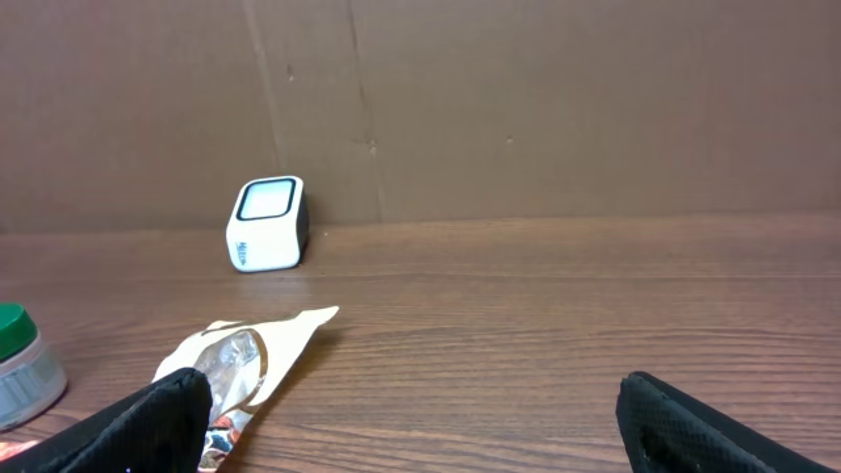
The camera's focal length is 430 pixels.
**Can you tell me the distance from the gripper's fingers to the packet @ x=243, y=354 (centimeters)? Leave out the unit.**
28.5

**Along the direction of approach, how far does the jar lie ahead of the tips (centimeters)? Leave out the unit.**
18.8

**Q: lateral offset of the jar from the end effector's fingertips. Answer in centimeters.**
left by 31.1

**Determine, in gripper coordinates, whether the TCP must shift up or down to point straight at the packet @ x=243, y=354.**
down

